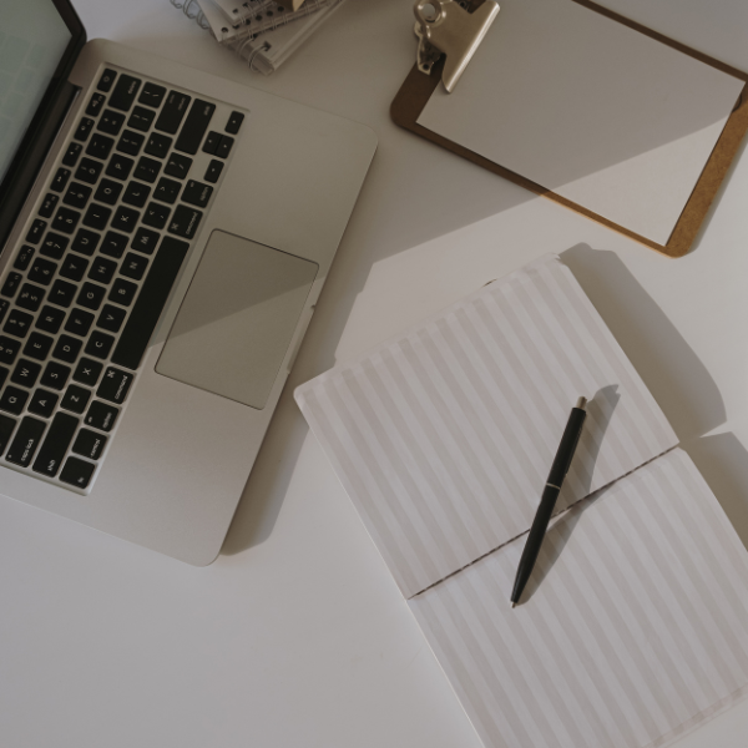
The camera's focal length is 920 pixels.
Of the black ballpoint pen at <549, 495> and the spacebar key at <150, 303>, the one you would call bigger is the black ballpoint pen.
Based on the photo, the length of the shift key at <195, 126> is estimated at 39mm.
The physical width of the white lined paper at <479, 420> comes out to 205mm.
